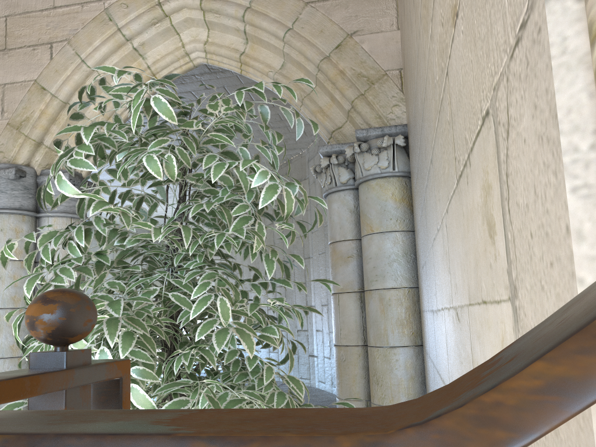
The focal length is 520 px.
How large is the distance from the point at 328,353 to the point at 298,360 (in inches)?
39.2

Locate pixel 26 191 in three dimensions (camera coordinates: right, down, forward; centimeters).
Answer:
(-136, -28, 258)

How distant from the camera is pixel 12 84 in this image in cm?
264

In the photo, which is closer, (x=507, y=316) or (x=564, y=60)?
(x=564, y=60)

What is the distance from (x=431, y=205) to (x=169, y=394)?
676mm

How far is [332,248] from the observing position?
92.8 inches

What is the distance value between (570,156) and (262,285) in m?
1.05

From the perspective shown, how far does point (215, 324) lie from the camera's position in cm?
89

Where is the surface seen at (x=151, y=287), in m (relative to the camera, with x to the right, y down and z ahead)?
(-0.27, 0.07, 0.94)

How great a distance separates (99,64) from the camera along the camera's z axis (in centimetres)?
260

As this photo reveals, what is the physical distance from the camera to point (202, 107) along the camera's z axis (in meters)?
5.80

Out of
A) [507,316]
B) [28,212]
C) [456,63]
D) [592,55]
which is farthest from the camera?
[28,212]

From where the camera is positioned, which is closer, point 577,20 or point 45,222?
point 577,20

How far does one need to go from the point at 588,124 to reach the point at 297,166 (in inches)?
297

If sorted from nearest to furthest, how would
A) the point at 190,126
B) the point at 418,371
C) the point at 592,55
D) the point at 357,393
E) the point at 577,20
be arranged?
the point at 592,55, the point at 577,20, the point at 190,126, the point at 418,371, the point at 357,393

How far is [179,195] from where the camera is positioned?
1244 mm

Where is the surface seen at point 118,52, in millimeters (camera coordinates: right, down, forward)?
(-911, -991, 2615)

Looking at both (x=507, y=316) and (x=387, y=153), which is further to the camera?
(x=387, y=153)

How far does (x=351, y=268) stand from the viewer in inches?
89.6

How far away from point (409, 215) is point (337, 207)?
36 centimetres

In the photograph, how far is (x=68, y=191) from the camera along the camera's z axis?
0.94 metres

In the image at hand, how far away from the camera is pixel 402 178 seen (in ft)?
7.02

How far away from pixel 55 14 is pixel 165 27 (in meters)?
0.59
